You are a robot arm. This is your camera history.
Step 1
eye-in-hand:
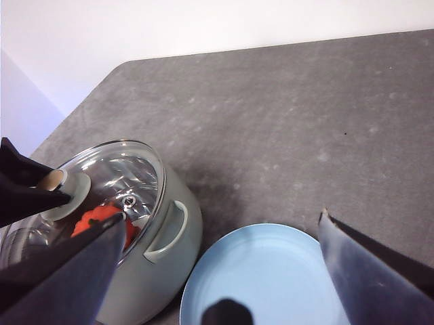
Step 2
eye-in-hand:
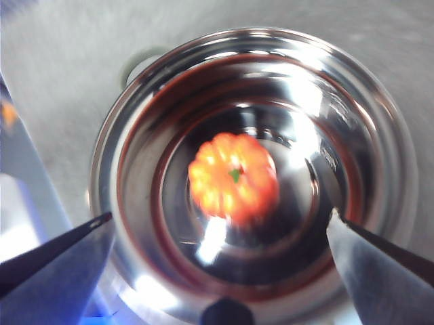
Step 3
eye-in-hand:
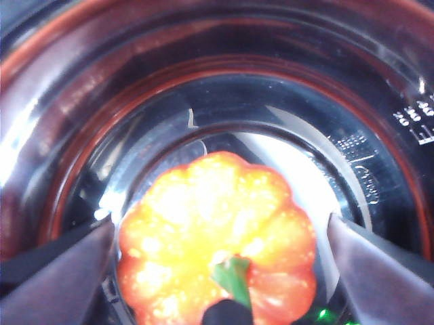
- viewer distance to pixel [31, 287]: 7.0 cm
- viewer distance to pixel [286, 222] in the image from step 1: 43.2 cm
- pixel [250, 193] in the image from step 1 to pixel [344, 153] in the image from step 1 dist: 15.6 cm
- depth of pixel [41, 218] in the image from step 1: 41.6 cm
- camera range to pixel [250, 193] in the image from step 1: 48.7 cm
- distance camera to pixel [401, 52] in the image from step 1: 56.8 cm
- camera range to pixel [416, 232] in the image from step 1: 36.1 cm
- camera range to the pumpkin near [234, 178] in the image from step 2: 26.6 cm
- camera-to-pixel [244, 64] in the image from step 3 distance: 14.2 cm
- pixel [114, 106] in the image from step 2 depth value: 24.8 cm
